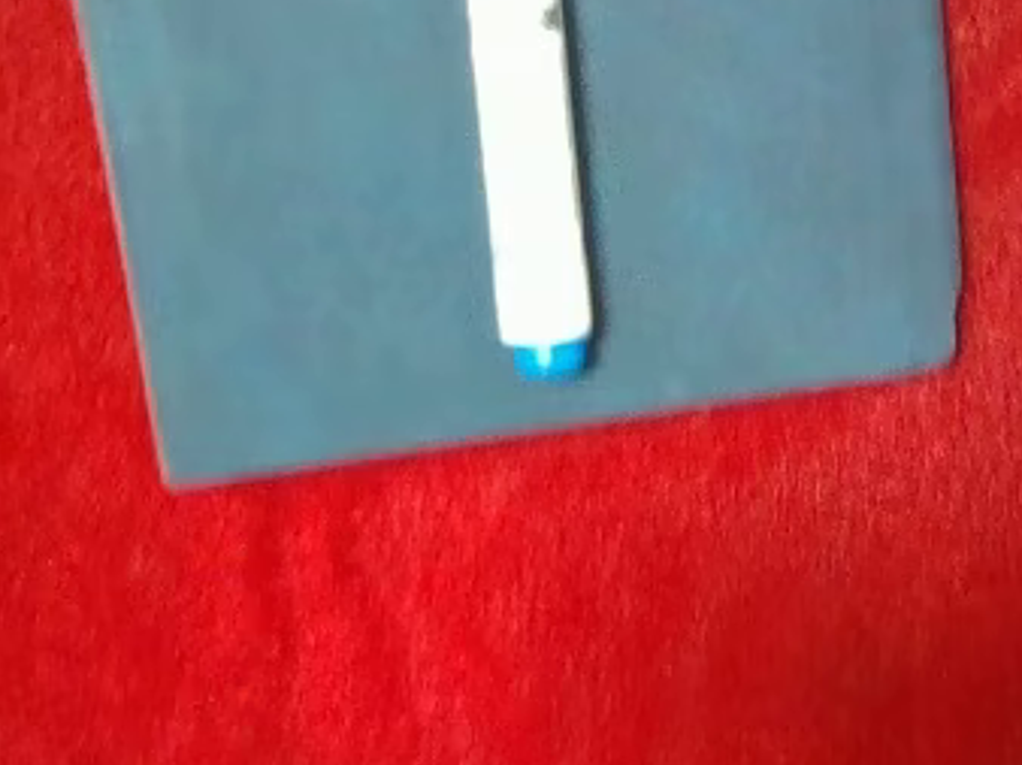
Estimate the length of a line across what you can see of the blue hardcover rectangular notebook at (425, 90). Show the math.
Actual span ≈ 15.0 cm
Opposite edges: (102, 123), (942, 39)
Apparent span = sqrt((942 - 102)^2 + (123 - 39)^2) = 844 px
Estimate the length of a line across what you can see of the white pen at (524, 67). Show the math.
Actual span ≈ 1.6 cm
Opposite edges: (474, 72), (568, 63)
Apparent span = sqrt((568 - 474)^2 + (72 - 63)^2) = 94 px
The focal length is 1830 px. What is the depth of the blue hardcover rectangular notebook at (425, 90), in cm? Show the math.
Depth = focal length * actual span / apparent span = 1830 * 15.0 / 844 = 32.5 cm
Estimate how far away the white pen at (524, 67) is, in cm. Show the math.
Depth = focal length * actual span / apparent span = 1830 * 1.6 / 94 = 31.1 cm
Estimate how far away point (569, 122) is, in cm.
31.6
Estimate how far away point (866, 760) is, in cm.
38.1
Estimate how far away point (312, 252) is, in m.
0.329
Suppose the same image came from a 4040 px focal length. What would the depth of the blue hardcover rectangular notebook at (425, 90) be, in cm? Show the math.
Depth = focal length * actual span / apparent span = 4040 * 15.0 / 844 = 71.8 cm
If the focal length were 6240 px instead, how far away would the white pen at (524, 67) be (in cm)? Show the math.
Depth = focal length * actual span / apparent span = 6240 * 1.6 / 94 = 106.2 cm
